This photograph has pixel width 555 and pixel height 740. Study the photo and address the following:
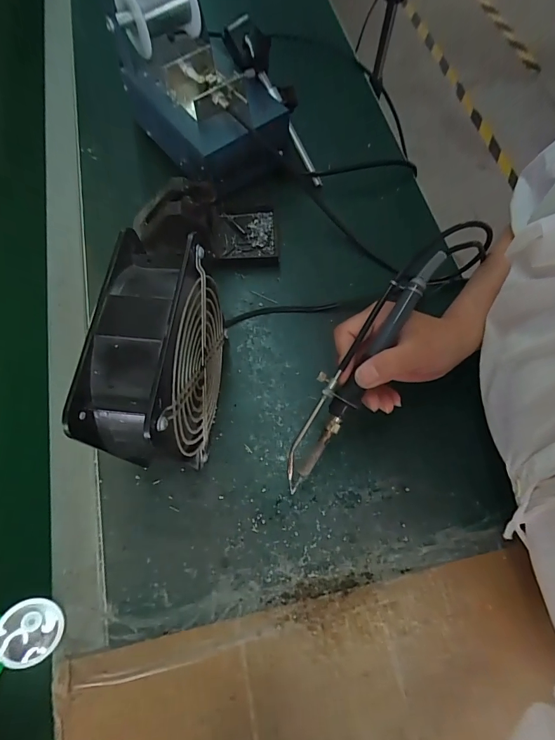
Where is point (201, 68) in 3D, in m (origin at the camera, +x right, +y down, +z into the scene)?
(-0.070, -0.279, 0.361)

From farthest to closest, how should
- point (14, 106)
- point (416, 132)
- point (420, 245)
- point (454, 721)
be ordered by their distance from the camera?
point (416, 132) > point (14, 106) > point (420, 245) > point (454, 721)

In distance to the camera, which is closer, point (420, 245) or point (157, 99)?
point (157, 99)

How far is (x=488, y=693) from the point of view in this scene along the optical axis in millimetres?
274

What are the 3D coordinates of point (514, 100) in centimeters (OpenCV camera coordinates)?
(63.5, -72.2, 104.5)

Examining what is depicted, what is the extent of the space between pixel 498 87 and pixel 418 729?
1356 millimetres

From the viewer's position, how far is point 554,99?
1.038m

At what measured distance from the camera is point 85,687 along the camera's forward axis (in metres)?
0.282

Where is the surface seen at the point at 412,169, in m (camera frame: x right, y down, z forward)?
(0.150, -0.223, 0.435)

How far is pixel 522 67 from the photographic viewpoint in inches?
40.13

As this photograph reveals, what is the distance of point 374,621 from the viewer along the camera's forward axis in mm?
297

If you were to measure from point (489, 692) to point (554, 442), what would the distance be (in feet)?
0.612

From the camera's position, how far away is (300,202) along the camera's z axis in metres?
0.425

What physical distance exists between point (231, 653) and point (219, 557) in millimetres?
66

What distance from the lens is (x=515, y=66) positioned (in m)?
1.020

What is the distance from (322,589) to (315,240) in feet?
1.108

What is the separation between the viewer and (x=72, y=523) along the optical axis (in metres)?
0.327

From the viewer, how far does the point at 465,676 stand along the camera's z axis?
28.0 centimetres

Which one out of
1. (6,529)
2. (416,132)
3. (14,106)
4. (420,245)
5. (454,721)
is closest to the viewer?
(454,721)

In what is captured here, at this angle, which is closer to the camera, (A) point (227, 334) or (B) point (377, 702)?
(B) point (377, 702)

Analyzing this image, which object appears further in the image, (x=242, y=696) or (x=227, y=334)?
(x=227, y=334)

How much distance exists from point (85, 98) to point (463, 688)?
633 millimetres

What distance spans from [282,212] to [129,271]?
21.9 centimetres
